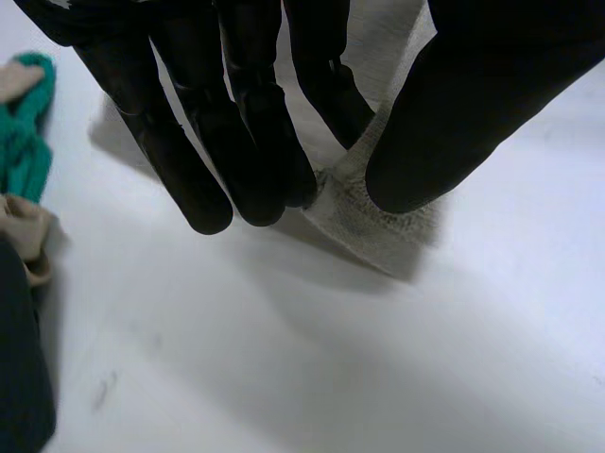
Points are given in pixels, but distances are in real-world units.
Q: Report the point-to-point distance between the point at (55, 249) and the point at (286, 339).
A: Approx. 20.8 cm
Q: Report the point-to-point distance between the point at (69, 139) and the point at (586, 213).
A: Approx. 41.2 cm
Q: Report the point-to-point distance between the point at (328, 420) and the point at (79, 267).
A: Approx. 21.9 cm
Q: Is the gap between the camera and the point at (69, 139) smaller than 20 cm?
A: No
